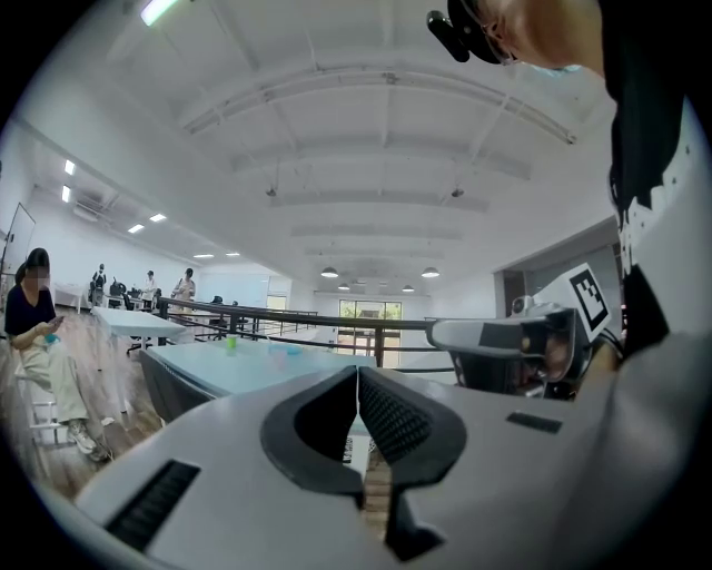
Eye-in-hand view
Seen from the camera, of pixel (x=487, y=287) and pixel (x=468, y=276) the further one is pixel (x=468, y=276).
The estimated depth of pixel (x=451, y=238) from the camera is 5.01 meters.
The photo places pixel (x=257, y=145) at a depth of 2.17 meters.
